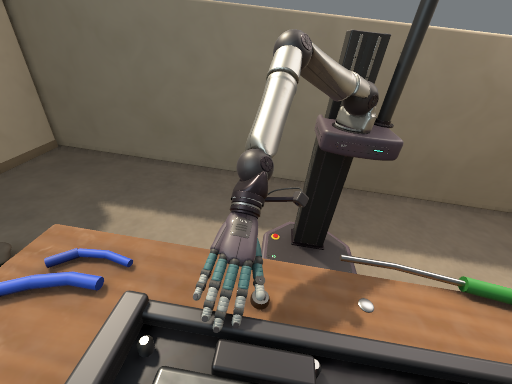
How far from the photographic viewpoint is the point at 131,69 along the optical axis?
6.838 ft

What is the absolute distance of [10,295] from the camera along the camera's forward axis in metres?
0.448

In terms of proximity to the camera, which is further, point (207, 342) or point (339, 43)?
point (339, 43)

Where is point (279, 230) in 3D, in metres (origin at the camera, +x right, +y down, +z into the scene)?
(0.142, 0.233, 1.451)

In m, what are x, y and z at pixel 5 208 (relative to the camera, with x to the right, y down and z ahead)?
(-1.809, 0.119, 1.730)

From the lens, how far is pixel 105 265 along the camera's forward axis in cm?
52.2

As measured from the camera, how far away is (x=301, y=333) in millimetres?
361

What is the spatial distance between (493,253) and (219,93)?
8.392 feet

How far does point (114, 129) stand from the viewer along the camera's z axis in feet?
7.926

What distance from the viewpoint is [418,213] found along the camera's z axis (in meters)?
2.218

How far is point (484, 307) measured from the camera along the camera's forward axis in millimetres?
531

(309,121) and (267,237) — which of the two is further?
(309,121)

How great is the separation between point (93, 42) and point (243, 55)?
127.2 cm

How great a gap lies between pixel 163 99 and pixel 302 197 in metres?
2.145

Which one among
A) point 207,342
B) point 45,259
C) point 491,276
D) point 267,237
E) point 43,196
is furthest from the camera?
point 43,196

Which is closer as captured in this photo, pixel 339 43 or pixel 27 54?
pixel 339 43

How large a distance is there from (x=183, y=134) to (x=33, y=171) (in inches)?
53.41

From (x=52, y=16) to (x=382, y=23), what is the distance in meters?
2.567

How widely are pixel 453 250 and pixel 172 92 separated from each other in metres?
2.652

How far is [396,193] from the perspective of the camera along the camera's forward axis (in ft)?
7.920

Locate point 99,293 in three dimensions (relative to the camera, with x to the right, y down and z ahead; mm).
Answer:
(-306, 198, 468)

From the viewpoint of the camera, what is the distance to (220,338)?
371mm

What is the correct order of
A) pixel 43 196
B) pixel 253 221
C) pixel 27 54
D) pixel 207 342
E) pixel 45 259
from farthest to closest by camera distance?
pixel 27 54, pixel 43 196, pixel 45 259, pixel 253 221, pixel 207 342
